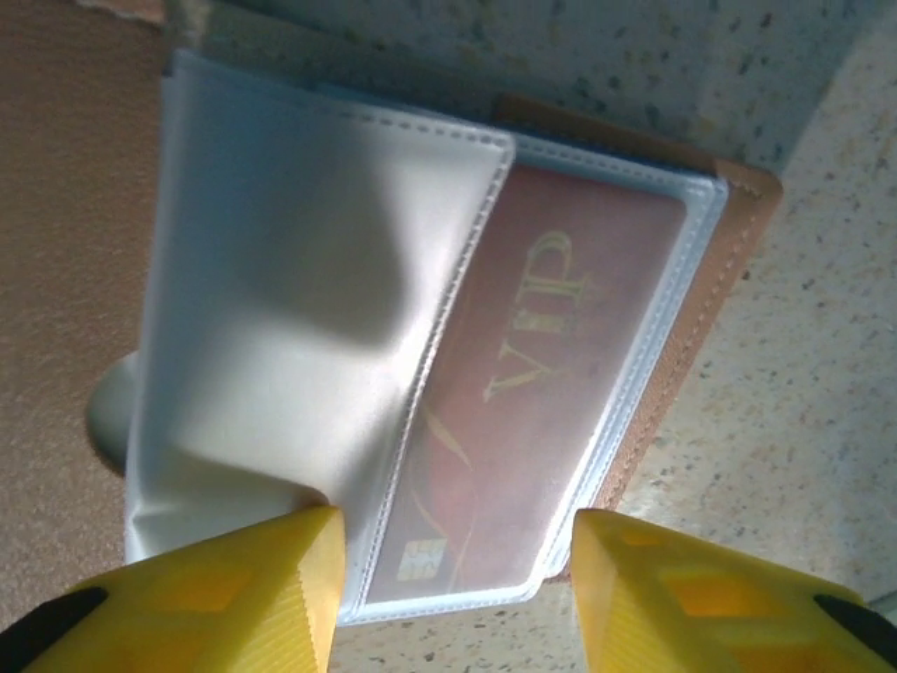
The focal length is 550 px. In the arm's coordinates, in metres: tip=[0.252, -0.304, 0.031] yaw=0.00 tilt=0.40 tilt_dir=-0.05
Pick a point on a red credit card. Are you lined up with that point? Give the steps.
Red credit card: pixel (554, 372)
Spot straight below the gripper: (437, 501)
Offset right in the image ≈ 0.023 m
Offset up in the image ≈ 0.023 m
Image right, in the arm's axes = (cos(yaw), sin(yaw)) = (cos(0.00), sin(0.00)) = (1.000, 0.000)
Image up, in the arm's axes = (-sin(yaw), cos(yaw)) = (0.000, 1.000)
Move = offset right × image right + offset up × image up = 0.023 × (1.000, 0.000) + 0.023 × (0.000, 1.000) = (0.023, 0.023) m
Target = tip + move = (0.252, -0.304) + (0.023, 0.023) = (0.275, -0.281) m
Length of the move = √(0.023² + 0.023²) = 0.033 m
Lined up (within 0.02 m)? 0.033 ≥ 0.02, so no
